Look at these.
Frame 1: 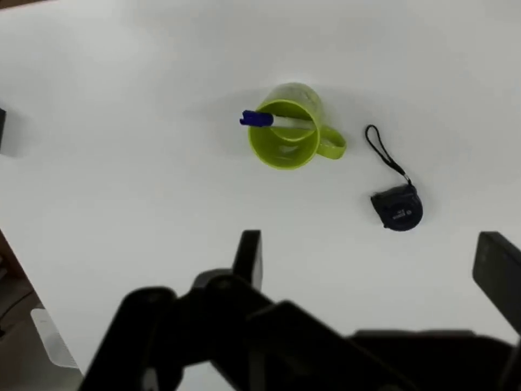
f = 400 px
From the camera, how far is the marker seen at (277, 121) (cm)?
around 47.0cm

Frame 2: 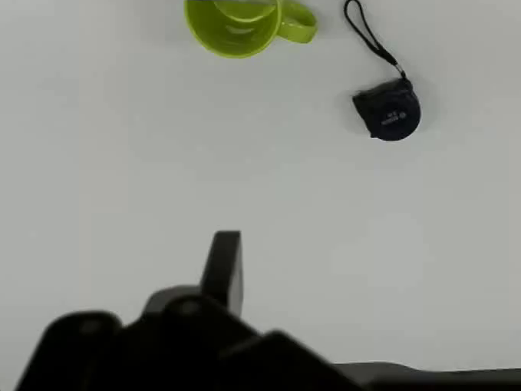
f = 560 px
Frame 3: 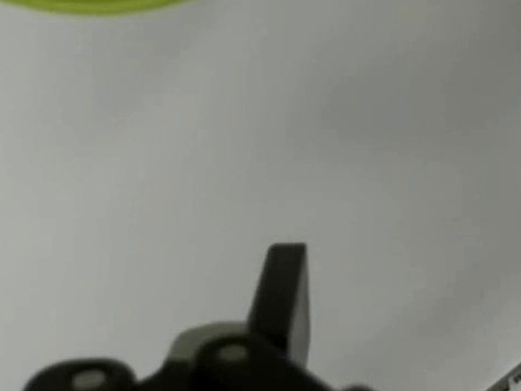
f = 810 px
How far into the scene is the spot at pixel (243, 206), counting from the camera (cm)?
around 25.8cm

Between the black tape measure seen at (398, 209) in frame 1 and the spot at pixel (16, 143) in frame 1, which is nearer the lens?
the black tape measure seen at (398, 209) in frame 1

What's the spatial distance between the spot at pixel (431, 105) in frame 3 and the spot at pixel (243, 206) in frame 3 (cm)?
around 6.7cm

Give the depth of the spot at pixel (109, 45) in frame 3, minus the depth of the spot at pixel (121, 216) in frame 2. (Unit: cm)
-52.3cm

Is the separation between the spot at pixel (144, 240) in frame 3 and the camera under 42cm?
yep

